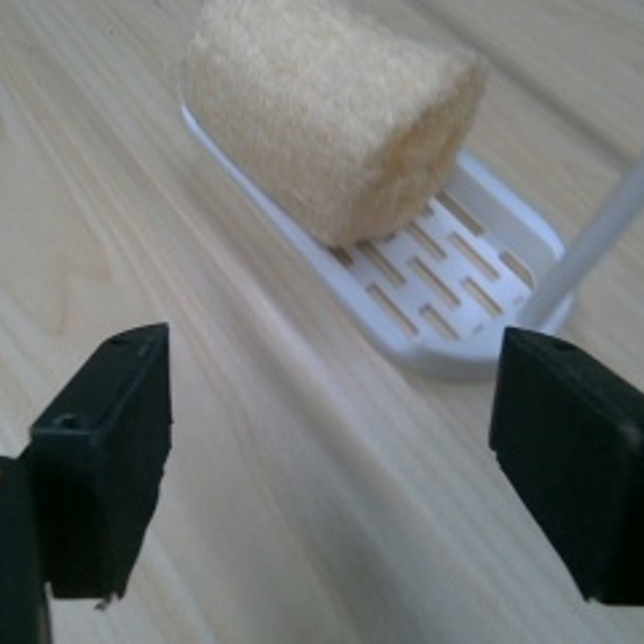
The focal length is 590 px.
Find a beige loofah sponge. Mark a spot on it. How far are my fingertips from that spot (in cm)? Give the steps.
Where the fingertips would meet: pixel (321, 355), depth ≈ 11.2 cm
Beige loofah sponge: pixel (334, 103), depth ≈ 15.5 cm
Ahead = object depth − fingertip depth = 15.5 − 11.2 = 4.3 cm
Right of the fingertips ≈ 0.7 cm
Down from the fingertips ≈ -6.5 cm
Total distance = √(ahead² + right² + down²) = √(4.3² + 0.7² + (-6.5)²) = 7.8 cm
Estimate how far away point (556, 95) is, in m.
0.24
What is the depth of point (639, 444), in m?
0.07
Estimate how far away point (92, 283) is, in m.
0.19
